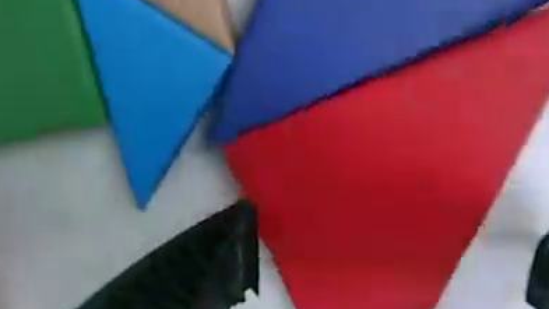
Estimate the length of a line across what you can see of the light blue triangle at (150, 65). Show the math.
Actual size ≈ 2.5 cm
Endpoints: (99, 80), (219, 47)
Size in pixels = sqrt((219 - 99)^2 + (80 - 47)^2) = 124 px
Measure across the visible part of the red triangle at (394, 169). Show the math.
Actual size ≈ 4.0 cm
Endpoints: (295, 114), (482, 218)
Size in pixels = sqrt((482 - 295)^2 + (218 - 114)^2) = 214 px
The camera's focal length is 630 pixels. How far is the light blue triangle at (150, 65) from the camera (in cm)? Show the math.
Distance from the camera = focal length * actual size / size in pixels = 630 * 2.5 / 124 = 12.7 cm
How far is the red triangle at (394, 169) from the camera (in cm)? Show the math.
Distance from the camera = focal length * actual size / size in pixels = 630 * 4.0 / 214 = 11.8 cm
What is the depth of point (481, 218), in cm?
12.0
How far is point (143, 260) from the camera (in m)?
0.11
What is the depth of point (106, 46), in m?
0.12
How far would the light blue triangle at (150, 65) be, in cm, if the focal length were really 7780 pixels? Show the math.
Distance from the camera = focal length * actual size / size in pixels = 7780 * 2.5 / 124 = 156.9 cm
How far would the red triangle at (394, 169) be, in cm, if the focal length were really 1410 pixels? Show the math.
Distance from the camera = focal length * actual size / size in pixels = 1410 * 4.0 / 214 = 26.4 cm
